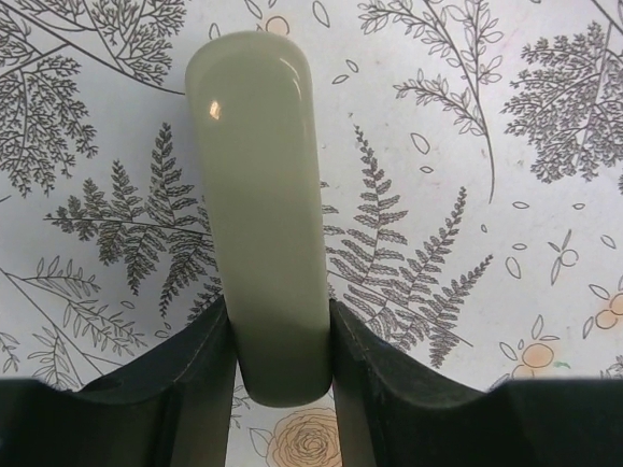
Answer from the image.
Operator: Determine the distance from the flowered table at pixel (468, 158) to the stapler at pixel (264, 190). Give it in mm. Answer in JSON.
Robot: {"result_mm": 81}
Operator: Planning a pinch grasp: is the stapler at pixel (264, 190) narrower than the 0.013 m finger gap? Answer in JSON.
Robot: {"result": false}
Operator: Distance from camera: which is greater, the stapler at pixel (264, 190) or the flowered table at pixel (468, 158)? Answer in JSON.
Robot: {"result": "flowered table"}
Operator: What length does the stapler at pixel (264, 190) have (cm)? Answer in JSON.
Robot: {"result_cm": 10.2}
